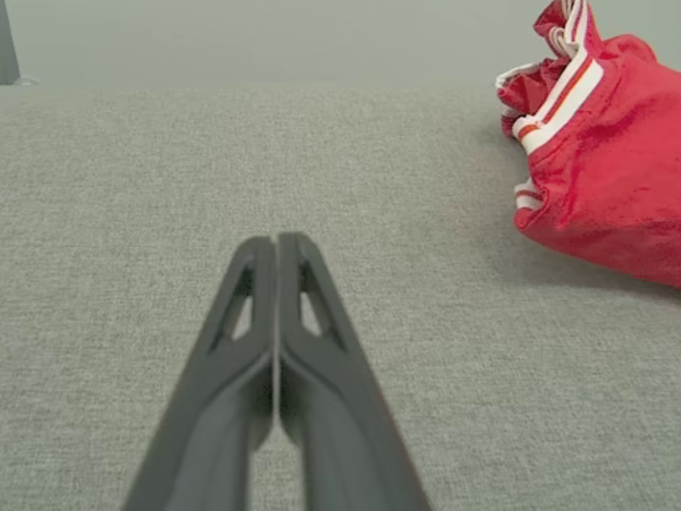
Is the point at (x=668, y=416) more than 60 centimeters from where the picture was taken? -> No
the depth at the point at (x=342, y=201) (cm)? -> I'd estimate 34.2 centimeters.
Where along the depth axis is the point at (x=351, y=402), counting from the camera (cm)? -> It's 7.6 centimeters away.
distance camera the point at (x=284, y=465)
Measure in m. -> Somewhere near 0.220 meters.
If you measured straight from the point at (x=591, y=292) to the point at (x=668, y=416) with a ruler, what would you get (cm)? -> They're about 6.5 centimeters apart.
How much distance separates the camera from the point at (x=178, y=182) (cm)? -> It's roughly 34.0 centimeters from the lens.
